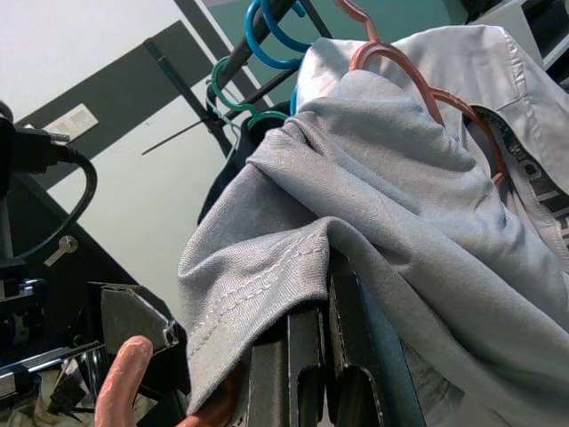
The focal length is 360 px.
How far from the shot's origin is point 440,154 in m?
0.167

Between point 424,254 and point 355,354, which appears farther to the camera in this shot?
point 424,254

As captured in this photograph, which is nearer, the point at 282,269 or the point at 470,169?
the point at 282,269

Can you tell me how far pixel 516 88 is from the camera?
1.028 feet

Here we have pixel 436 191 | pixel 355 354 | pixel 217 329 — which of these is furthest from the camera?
pixel 436 191

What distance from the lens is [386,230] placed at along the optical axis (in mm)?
109

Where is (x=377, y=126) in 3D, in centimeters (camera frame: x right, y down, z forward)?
(4.1, -3.7, 16.2)

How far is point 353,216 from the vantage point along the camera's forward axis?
11.4cm

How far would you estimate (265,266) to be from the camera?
3.59 inches

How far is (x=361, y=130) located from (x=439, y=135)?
3.9cm

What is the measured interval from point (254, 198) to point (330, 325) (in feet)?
0.203

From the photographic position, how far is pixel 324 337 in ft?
0.236

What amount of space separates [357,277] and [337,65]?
0.206 metres

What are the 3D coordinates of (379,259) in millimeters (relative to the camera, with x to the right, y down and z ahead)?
(25, 13, 97)

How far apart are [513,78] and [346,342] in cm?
34.5

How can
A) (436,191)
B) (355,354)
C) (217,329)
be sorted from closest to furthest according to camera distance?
(355,354) < (217,329) < (436,191)

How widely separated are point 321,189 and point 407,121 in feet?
0.232

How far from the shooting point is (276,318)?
71 mm

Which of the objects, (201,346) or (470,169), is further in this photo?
(470,169)

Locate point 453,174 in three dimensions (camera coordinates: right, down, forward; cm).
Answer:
(7.8, -1.6, 16.6)

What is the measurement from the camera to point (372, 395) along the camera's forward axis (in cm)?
6.1

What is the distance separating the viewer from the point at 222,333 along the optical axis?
8.6cm

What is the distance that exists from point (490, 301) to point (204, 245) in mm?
88
